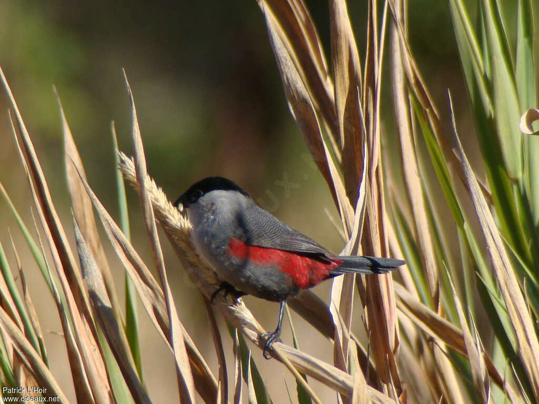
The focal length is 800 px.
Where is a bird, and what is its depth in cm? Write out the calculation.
Location: (261, 248)
Edges: (173, 204), (387, 272)
Span in pixels = √((387 - 173)² + (272 - 204)²) = 225 px
Physical span ≈ 11.0 cm
Depth = focal length × physical span / span in pixels = 800 × 11.0 / 225 = 39.1 cm
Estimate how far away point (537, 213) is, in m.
0.326
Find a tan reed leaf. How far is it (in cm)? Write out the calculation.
Location: (85, 206)
Edges: (53, 89), (118, 320)
Span in pixels = √((118 - 53)² + (320 - 89)²) = 240 px
Physical span ≈ 9.8 cm
Depth = focal length × physical span / span in pixels = 800 × 9.8 / 240 = 32.7 cm
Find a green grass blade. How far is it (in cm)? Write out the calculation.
Location: (128, 282)
Edges: (113, 122), (141, 381)
Span in pixels = √((141 - 113)² + (381 - 122)²) = 261 px
Physical span ≈ 10.4 cm
Depth = focal length × physical span / span in pixels = 800 × 10.4 / 261 = 31.9 cm
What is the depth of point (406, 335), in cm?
33.5
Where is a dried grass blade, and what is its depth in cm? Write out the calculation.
Location: (412, 168)
Edges: (393, 23), (436, 308)
Span in pixels = √((436 - 393)² + (308 - 23)²) = 288 px
Physical span ≈ 12.2 cm
Depth = focal length × physical span / span in pixels = 800 × 12.2 / 288 = 33.9 cm
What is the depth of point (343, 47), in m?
0.318
